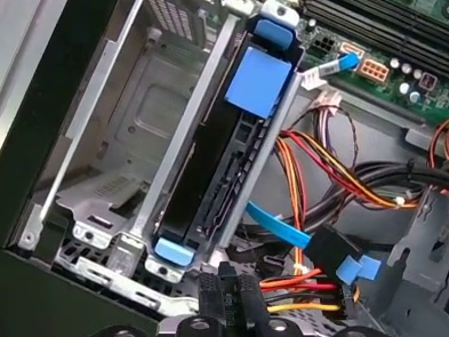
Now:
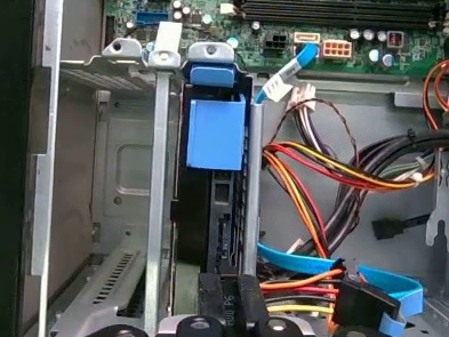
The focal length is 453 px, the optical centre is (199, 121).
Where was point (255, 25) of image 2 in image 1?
[311, 22]
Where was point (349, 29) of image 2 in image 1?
[391, 57]
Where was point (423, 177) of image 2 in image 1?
[405, 204]
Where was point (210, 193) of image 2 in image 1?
[233, 130]
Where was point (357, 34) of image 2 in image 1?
[396, 64]
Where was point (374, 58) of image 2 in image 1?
[403, 91]
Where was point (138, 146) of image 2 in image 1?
[167, 90]
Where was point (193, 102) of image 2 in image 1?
[250, 48]
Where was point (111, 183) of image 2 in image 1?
[132, 112]
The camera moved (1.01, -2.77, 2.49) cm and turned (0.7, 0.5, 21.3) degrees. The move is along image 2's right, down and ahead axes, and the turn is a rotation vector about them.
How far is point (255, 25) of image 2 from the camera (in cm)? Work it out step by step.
In image 1: (311, 22)
Lens distortion: small
Without the rotation = (311, 22) rotated by (-0.7, -0.5, -21.3) degrees = (264, -5)
Shift in y = -5 - 25 = -30 px
Pixels from centre = -5 - 121 = -126 px
Depth = (focal length * move down - pixels from centre * move ahead) / shift = (453 * (-2.77) - (-126) * 2.49) / (-30) = (-1254.81 - (-313.74)) / (-30) = -941.07 / (-30) = 31.4 cm
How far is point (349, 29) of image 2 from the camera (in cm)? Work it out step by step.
In image 1: (391, 57)
Lens distortion: small
Without the rotation = (391, 57) rotated by (-0.7, -0.5, -21.3) degrees = (351, -1)
Shift in y = -1 - 29 = -30 px
Pixels from centre = -1 - 121 = -122 px
Depth = (focal length * move down - pixels from centre * move ahead) / shift = (453 * (-2.77) - (-122) * 2.49) / (-30) = (-1254.81 - (-303.78)) / (-30) = -951.03 / (-30) = 31.7 cm
